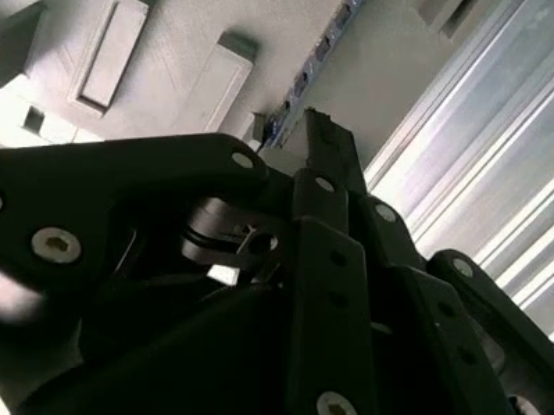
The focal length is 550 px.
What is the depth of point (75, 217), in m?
0.082
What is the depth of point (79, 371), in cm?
6.7
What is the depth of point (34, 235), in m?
0.075
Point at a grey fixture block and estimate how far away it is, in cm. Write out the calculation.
Position in the image: (129, 2)
Edges: (91, 37), (131, 53)
Apparent span = sqrt((131 - 91)**2 + (53 - 37)**2) = 43 px
True span ~ 1.7 cm
Distance from the camera = focal length * true span / apparent span = 550 * 1.7 / 43 = 21.7 cm
